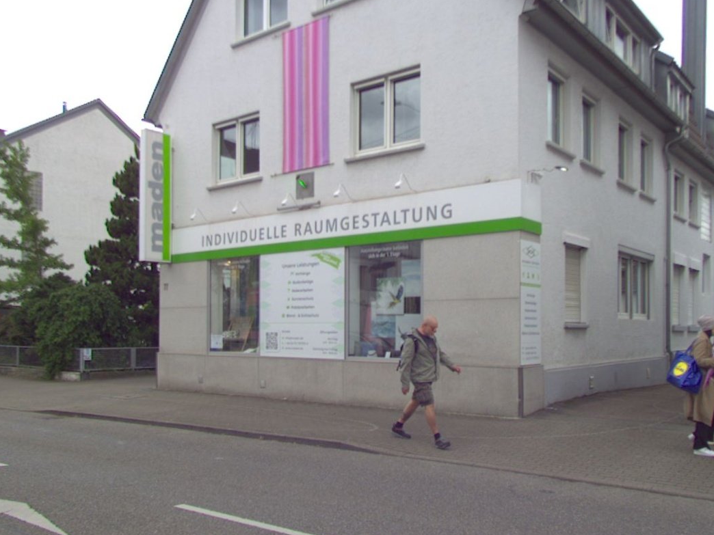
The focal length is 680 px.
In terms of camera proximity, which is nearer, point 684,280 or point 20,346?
point 684,280

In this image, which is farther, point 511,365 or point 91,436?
point 511,365

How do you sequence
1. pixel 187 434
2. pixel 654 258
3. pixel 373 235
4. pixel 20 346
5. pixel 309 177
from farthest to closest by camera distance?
pixel 20 346 → pixel 654 258 → pixel 309 177 → pixel 373 235 → pixel 187 434

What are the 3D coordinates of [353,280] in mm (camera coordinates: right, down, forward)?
(-77, 259, 13534)

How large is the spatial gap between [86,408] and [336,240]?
6.10 metres

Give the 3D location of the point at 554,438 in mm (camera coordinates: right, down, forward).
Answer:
(2717, 2284, 9320)

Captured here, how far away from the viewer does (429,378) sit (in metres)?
9.22

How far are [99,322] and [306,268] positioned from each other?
946cm

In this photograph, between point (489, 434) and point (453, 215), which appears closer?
point (489, 434)

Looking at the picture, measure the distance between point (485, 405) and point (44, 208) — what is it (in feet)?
91.1

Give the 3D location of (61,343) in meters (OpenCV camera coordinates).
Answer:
(-8.62, 2.15, 19.58)

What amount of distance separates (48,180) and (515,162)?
27756 millimetres

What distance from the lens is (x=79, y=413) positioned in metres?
12.8

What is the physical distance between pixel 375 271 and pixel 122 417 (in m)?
6.41

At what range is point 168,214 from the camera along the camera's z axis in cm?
1675

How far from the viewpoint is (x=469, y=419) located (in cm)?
1109

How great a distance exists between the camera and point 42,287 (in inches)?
1055

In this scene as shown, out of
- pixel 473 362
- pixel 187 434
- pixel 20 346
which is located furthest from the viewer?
pixel 20 346

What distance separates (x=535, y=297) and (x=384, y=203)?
3.30 metres

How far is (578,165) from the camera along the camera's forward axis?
13.5 meters

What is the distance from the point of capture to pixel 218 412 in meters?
12.7

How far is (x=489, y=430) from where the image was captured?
9899 millimetres

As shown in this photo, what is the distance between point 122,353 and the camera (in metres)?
20.6
